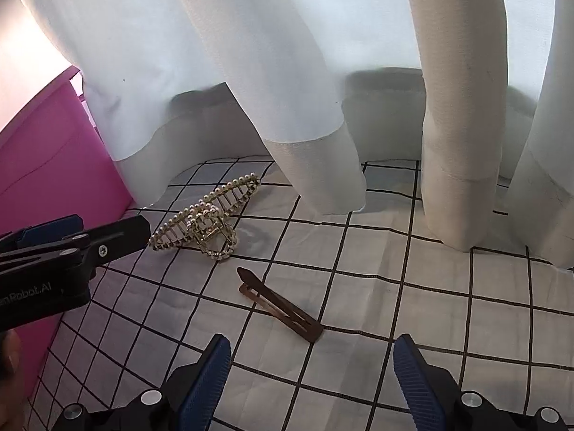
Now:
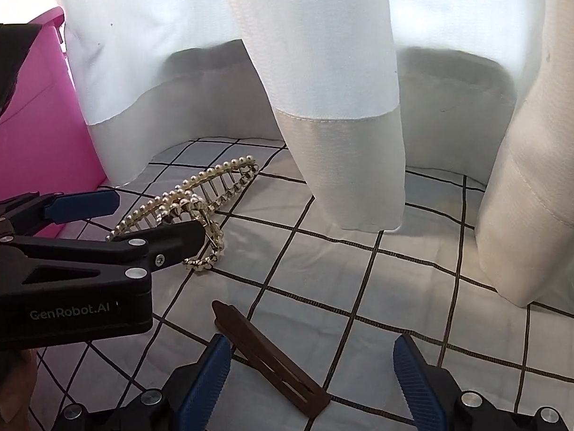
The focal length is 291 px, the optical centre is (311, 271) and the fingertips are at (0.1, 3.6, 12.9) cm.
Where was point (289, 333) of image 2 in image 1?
[292, 288]
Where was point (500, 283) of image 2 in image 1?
[442, 235]
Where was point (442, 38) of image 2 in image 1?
[375, 60]
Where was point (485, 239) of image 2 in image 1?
[425, 205]
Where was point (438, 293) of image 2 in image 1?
[394, 248]
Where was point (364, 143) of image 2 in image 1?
[324, 155]
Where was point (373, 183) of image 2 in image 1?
[335, 179]
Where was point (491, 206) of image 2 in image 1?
[424, 180]
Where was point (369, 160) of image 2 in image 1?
[328, 165]
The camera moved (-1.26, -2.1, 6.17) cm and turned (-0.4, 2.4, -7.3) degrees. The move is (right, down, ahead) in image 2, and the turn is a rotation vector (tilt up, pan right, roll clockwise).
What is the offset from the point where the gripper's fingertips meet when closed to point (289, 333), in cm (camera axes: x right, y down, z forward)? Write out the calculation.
In image 1: (292, 288)
Lens distortion: small
Corrected for the turn = (292, 288) rotated by (0.4, -2.4, 7.3) degrees = (278, 283)
Shift in y = 283 - 333 = -50 px
Pixels from centre = 283 - 271 = 12 px
Depth = (focal length * move down - pixels from centre * move ahead) / shift = (291 * (-2.1) - 12 * 6.17) / (-50) = (-611.1 - 74.04) / (-50) = -685.14 / (-50) = 13.7 cm
Right of the camera = (x - centre x) * depth / focal length = (289 - 311) * 13.7 / 291 = -1.0 cm
Down from the camera = (y - centre y) * depth / focal length = (333 - 271) * 13.7 / 291 = 2.9 cm
From the fingertips = (right, down, depth) - fingertips = (-1.0, 2.9, 13.7) - (0.1, 3.6, 12.9) = (-1.1, -0.7, 0.8) cm
Would closing now pinch that exact spot? maybe
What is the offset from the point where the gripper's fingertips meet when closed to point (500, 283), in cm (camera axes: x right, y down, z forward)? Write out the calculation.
In image 1: (442, 235)
Lens distortion: too large to triangulate
Depth ~ 12.7 cm
Right of the camera ~ 9.7 cm
Down from the camera ~ 0.6 cm
From the fingertips = (right, down, depth) - fingertips = (9.7, 0.6, 12.7) - (0.1, 3.6, 12.9) = (9.6, -3.0, -0.2) cm
Would closing now pinch that exact spot? no
